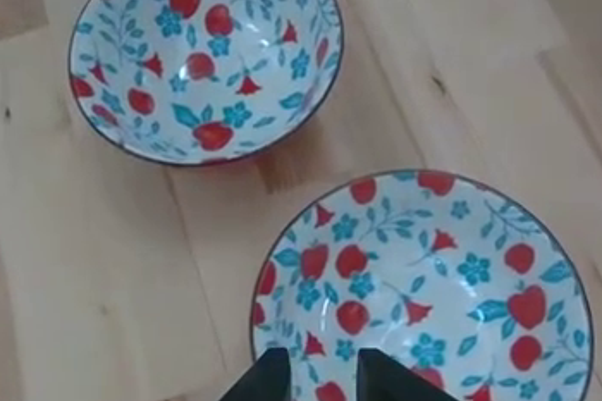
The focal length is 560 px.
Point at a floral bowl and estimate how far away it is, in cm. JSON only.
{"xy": [207, 47], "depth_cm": 28.8}
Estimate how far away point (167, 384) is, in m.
0.257
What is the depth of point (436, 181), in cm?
21.4
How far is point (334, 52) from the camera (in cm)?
23.3
